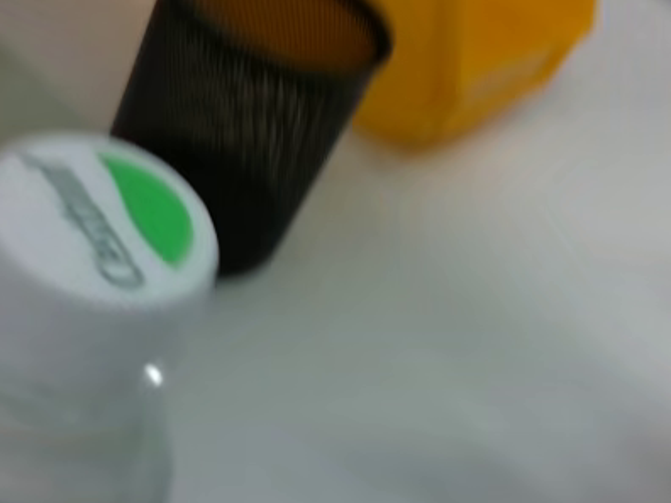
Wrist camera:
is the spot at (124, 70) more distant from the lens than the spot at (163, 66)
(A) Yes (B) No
(A) Yes
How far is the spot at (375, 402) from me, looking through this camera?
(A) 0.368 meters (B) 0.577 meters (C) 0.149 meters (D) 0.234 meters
(A) 0.368 meters
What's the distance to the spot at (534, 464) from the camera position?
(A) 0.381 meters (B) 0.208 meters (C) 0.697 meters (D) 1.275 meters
(A) 0.381 meters
